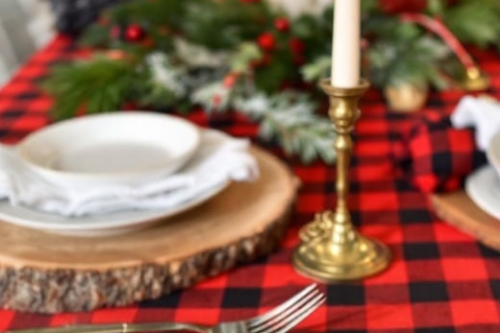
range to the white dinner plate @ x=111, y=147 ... 1.50 metres
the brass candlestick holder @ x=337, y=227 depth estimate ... 1.34 metres
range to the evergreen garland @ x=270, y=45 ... 1.65 metres
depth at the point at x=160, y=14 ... 1.81 metres
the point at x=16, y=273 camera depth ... 1.27 metres
